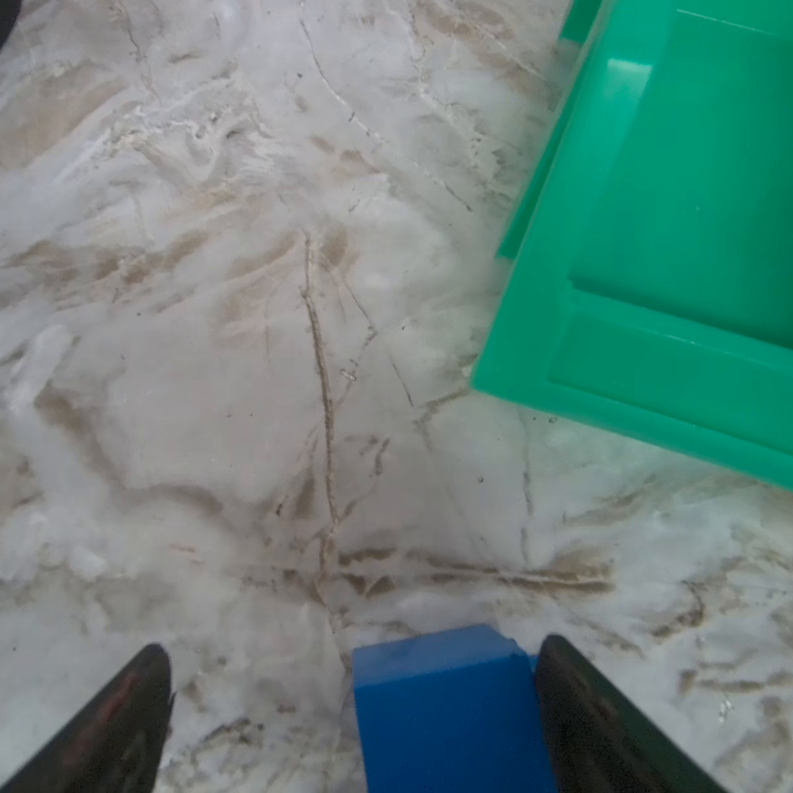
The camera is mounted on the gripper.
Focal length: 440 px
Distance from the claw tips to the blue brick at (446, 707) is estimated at 2 cm.
